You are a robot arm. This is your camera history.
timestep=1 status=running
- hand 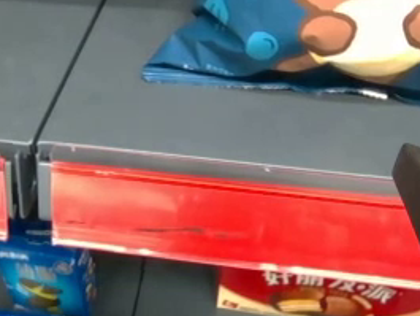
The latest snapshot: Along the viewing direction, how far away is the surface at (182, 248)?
247 millimeters.
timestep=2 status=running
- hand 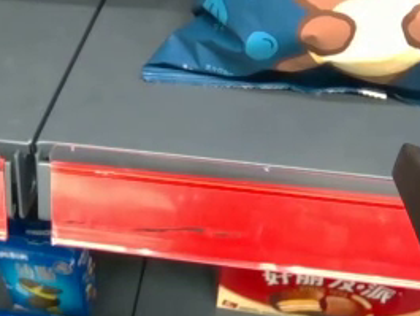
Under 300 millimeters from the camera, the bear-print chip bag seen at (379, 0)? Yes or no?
Yes.
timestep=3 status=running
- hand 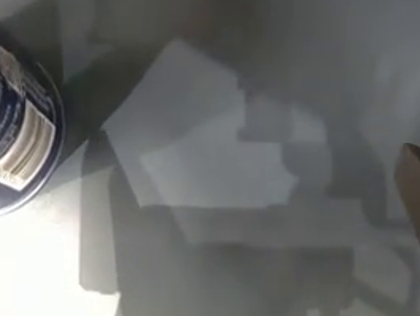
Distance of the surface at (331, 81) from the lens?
220 millimeters.
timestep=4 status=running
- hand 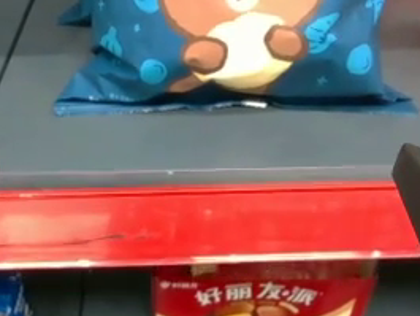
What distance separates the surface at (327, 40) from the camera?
284 millimeters.
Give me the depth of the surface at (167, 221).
267 millimeters.
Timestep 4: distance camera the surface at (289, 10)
276 millimeters.
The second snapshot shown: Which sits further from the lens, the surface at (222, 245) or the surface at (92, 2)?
The surface at (92, 2).
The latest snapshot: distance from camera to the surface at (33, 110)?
304 millimeters.
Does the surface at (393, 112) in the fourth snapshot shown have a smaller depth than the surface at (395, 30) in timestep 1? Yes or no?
No.
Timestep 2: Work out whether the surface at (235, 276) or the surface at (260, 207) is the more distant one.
The surface at (235, 276).
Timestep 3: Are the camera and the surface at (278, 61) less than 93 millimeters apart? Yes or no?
No.
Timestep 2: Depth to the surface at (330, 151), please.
240 millimeters.
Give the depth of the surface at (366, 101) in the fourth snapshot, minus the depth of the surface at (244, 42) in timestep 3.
101 millimeters.
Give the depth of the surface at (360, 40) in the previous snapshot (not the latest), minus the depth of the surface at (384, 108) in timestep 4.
-100 millimeters.
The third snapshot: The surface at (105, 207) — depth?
211 millimeters.
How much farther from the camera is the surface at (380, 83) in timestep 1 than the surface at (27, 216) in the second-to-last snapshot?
48 millimeters.
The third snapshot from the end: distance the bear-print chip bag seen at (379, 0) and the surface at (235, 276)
429 millimeters.
